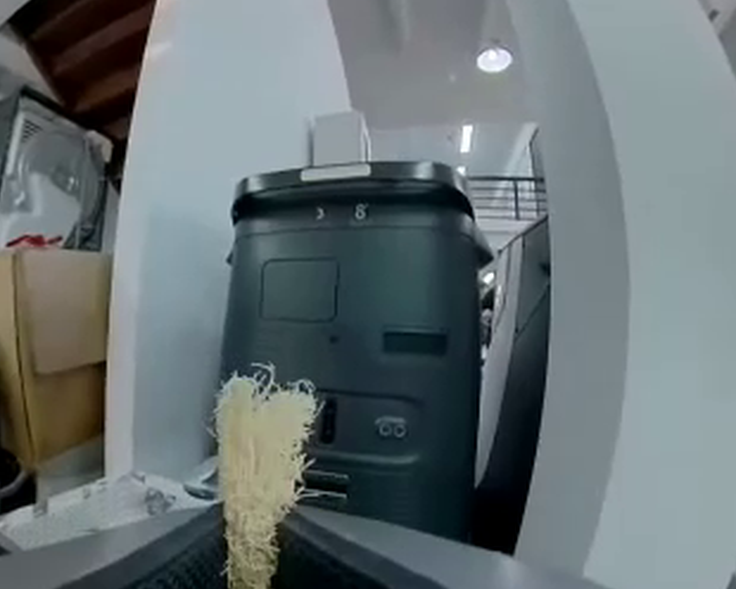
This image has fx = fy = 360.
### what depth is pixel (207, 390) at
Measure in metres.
~0.937 metres

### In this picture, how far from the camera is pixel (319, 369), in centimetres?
~67.6 centimetres

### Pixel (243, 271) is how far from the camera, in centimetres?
~74.7 centimetres

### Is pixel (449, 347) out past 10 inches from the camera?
Yes

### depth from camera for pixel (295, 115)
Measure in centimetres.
~182.0 centimetres

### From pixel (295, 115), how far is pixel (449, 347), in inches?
~64.4 inches

